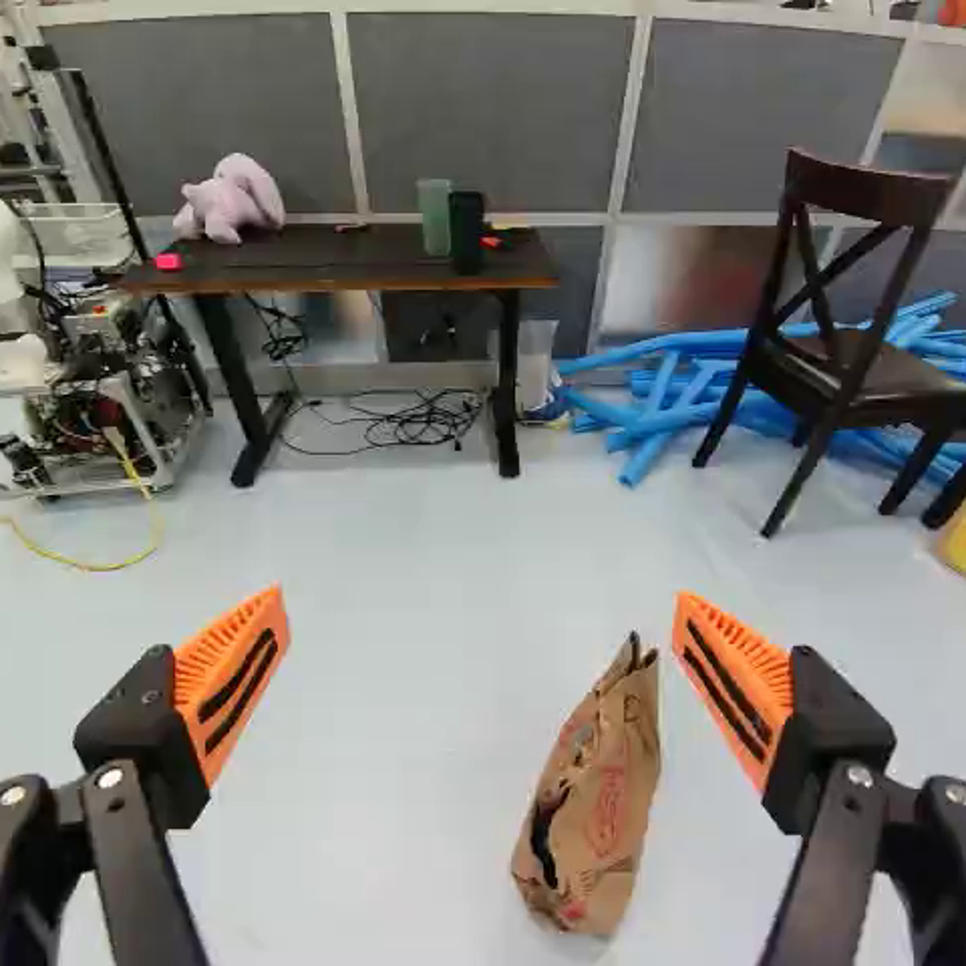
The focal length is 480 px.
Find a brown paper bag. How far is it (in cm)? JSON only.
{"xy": [602, 793], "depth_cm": 72.6}
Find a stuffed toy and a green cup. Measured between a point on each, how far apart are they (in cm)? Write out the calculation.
Stuffed toy: pixel (230, 196), depth ≈ 139.6 cm
Green cup: pixel (433, 214), depth ≈ 128.5 cm
Gap in the image plane ≈ 62.8 cm
Depth gap = 139.6 - 128.5 = 11.1 cm
Total distance = √(gap in the image plane² + depth gap²) = √(62.8² + 11.1²) = 63.8 cm
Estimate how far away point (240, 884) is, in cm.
81.3
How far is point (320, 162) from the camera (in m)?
1.555
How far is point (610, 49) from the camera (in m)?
1.447
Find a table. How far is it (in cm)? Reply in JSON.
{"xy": [335, 258], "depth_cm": 132.8}
